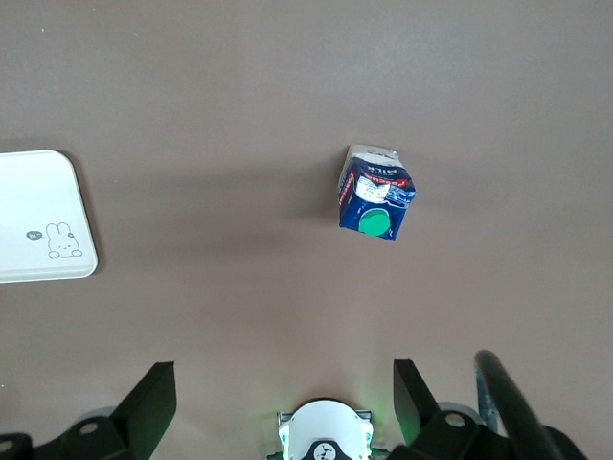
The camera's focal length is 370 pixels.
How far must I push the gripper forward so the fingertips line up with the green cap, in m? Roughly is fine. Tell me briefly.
Around 0.25 m to go.
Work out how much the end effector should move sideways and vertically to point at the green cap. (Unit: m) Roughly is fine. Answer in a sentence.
You'd go 0.09 m to the right and 0.04 m up.
